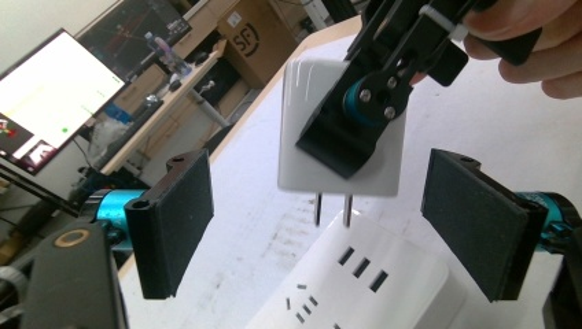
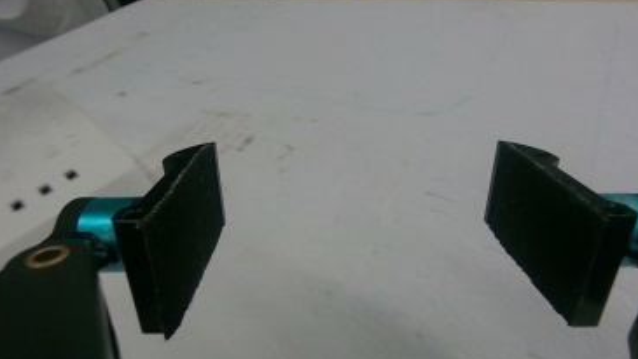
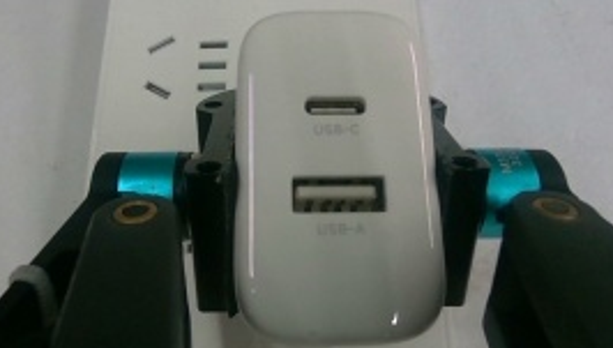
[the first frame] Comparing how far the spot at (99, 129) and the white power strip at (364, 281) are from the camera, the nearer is the white power strip at (364, 281).
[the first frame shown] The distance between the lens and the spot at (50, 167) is 2440mm.
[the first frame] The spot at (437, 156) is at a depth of 100mm.
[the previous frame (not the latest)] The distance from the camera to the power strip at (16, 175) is 219mm.
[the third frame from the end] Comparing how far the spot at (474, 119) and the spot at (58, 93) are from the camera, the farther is the spot at (58, 93).
